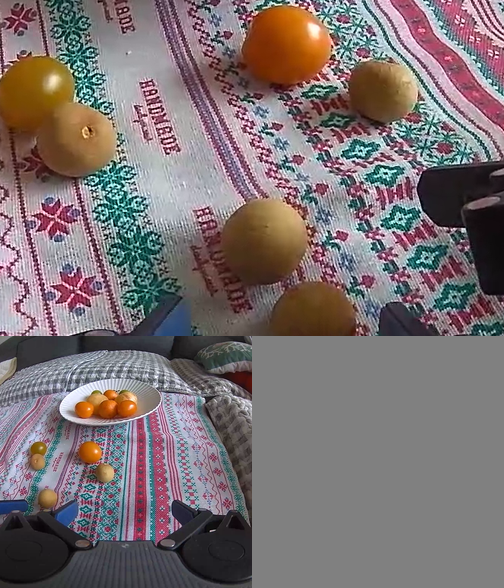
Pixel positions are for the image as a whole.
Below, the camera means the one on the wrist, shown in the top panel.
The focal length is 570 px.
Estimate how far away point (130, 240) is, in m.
0.184
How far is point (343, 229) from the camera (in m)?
0.198
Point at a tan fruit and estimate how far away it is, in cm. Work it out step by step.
Location: (314, 322)
Endpoints: (267, 331), (357, 320)
Size in the image = √((357 - 267)² + (331 - 320)²) = 91 px
True size ≈ 2.5 cm
Distance from the camera = focal length × true size / size in the image = 570 × 2.5 / 91 = 15.7 cm
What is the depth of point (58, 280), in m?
0.174
